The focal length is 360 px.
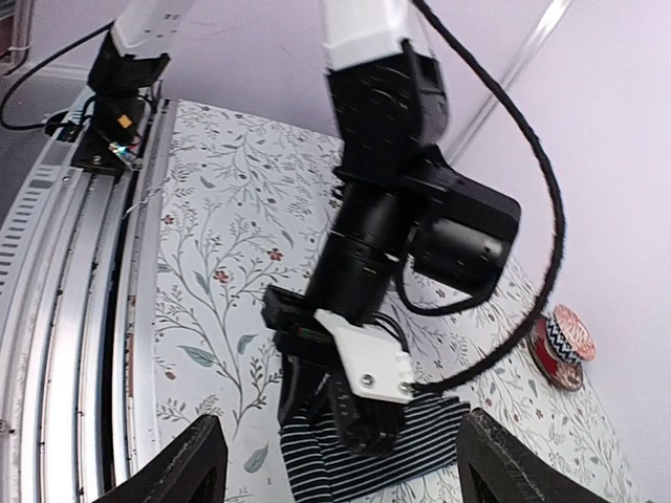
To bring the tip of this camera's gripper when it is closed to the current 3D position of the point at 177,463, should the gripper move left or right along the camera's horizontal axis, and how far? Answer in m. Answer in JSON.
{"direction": "left", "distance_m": 0.038}

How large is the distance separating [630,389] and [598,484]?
20.4cm

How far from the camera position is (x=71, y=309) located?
243mm

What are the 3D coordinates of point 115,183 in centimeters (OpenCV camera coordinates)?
(-26.0, -7.6, 36.0)

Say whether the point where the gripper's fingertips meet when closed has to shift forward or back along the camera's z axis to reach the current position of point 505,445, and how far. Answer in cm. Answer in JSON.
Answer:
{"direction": "back", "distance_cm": 2.5}

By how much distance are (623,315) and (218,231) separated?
27.22 inches

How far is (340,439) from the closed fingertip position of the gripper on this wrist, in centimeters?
8.5

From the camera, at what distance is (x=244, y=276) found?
0.363 meters

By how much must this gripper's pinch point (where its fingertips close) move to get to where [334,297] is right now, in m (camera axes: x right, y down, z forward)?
(-0.003, -0.020, 0.142)

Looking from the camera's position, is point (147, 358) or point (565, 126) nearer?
point (147, 358)

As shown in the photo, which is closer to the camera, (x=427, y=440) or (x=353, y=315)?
(x=353, y=315)

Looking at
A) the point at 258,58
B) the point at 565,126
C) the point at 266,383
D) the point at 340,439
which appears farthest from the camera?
the point at 565,126

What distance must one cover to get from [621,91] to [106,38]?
0.883 metres

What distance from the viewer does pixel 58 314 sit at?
233mm

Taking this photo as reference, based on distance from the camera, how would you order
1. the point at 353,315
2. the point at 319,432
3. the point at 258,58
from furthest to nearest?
the point at 258,58, the point at 319,432, the point at 353,315

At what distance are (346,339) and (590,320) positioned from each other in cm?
61.4

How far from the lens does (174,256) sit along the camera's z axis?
0.337 m

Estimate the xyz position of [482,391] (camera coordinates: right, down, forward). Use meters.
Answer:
(0.183, 0.180, 0.400)

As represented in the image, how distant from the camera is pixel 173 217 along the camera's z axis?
371 mm

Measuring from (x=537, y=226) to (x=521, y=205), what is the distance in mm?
65

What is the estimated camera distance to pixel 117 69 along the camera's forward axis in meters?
0.315

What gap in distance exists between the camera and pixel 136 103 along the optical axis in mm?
396

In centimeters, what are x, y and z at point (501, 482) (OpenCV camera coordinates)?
(3.9, 5.6, 6.7)

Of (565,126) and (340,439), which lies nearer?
(340,439)

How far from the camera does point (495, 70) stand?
2.455 feet

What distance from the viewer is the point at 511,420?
38.5 cm

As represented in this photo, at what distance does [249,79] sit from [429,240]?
575 mm
